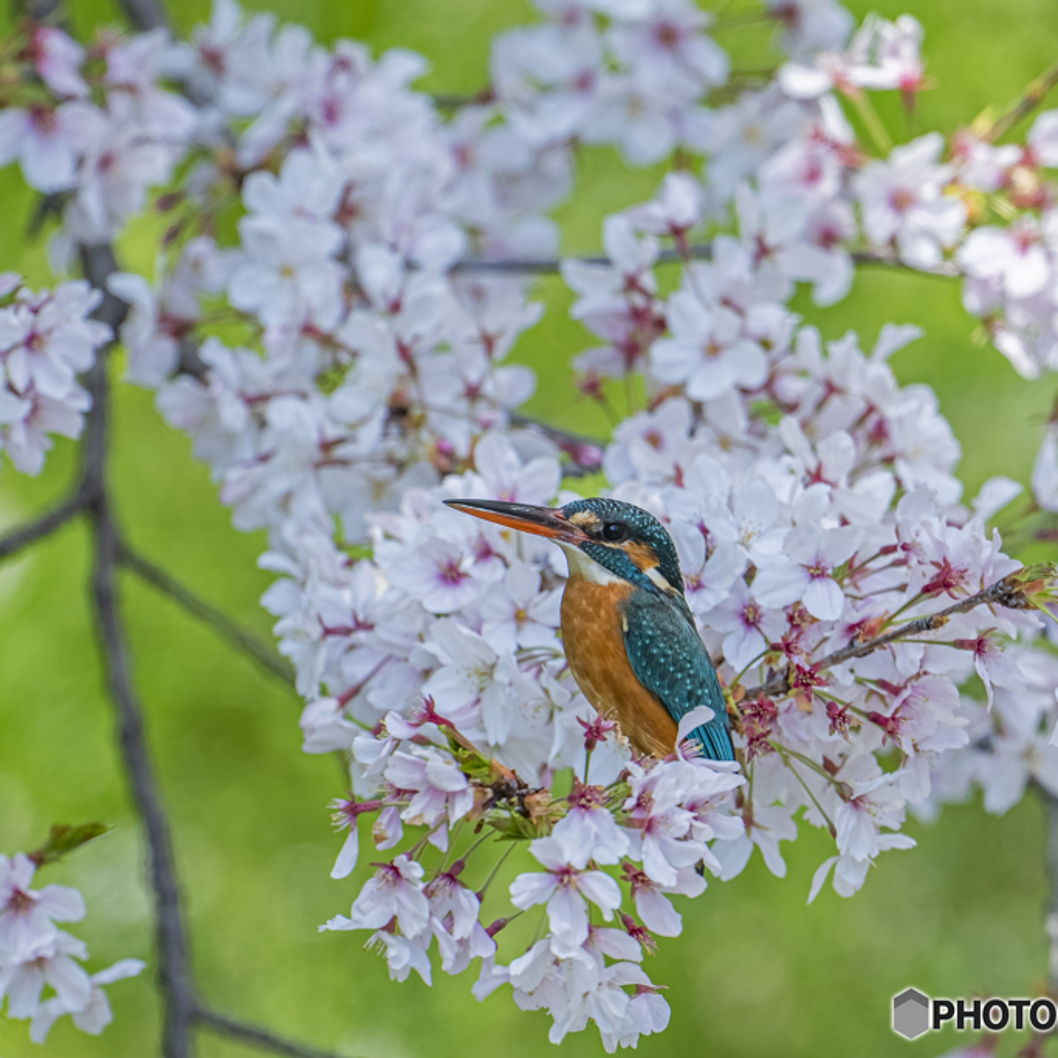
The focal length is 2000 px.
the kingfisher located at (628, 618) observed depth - 51.9 centimetres
